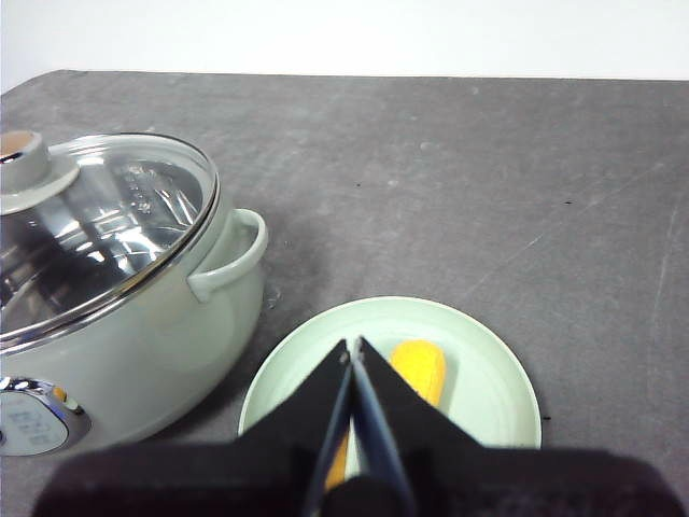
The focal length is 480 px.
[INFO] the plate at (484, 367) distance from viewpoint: 357mm.
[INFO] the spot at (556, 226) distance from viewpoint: 469mm.
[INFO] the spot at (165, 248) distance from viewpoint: 444mm.
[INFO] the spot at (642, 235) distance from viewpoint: 444mm.
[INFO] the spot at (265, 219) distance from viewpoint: 542mm.
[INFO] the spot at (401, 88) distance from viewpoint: 728mm.
